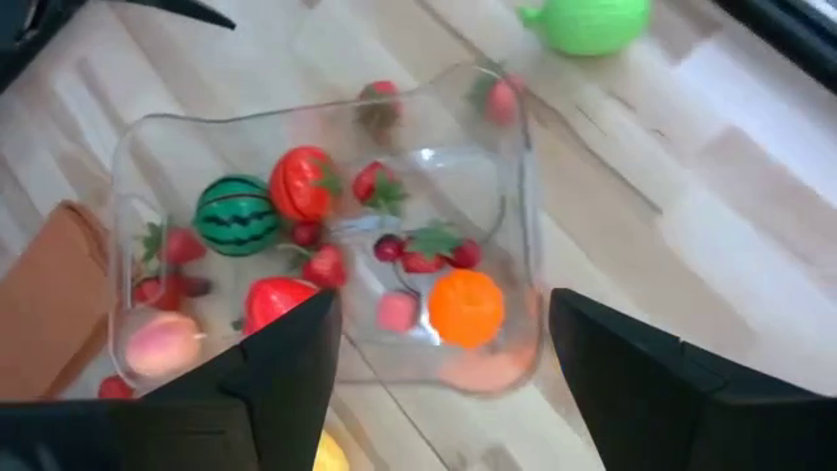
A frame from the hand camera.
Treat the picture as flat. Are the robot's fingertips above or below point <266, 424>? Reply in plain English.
The robot's fingertips appear above point <266, 424> in the picture.
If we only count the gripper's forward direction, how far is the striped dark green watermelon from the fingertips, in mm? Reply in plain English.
Roughly 186 mm.
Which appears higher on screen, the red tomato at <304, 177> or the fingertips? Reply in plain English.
In the picture, the red tomato at <304, 177> appears higher than the fingertips.
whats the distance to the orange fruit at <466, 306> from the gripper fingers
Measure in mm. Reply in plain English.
Approximately 170 mm.
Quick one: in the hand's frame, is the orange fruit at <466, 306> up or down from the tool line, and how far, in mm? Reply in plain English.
It's 85 mm down.
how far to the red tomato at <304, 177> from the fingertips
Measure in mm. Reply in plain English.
It's 214 mm.
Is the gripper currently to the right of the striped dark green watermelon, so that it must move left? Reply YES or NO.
YES
